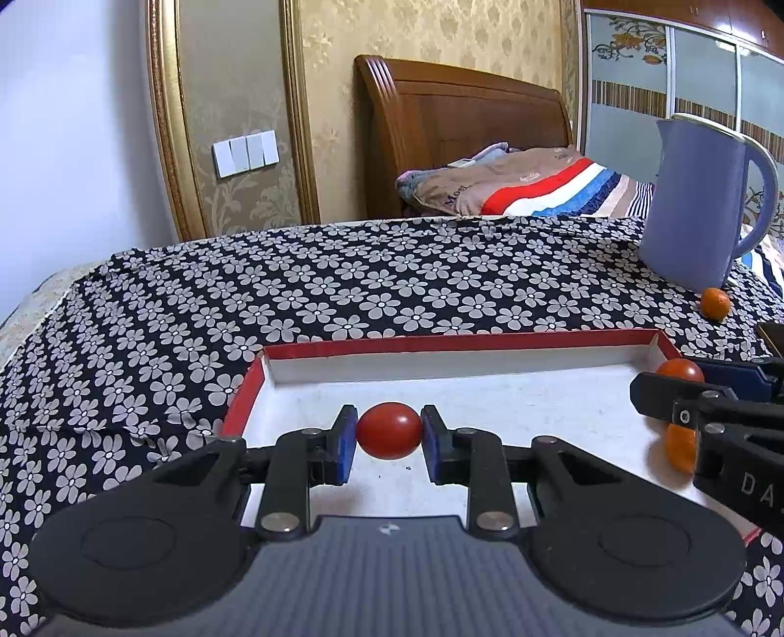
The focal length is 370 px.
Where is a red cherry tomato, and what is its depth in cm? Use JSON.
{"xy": [390, 428], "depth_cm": 12.9}
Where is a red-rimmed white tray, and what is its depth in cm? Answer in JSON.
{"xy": [518, 388], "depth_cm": 25.0}
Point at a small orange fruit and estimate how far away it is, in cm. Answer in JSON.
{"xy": [679, 439], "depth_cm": 17.3}
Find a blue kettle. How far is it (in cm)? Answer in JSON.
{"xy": [690, 244], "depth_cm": 35.4}
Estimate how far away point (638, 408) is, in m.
0.129
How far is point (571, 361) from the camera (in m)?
0.257
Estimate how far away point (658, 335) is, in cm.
24.3
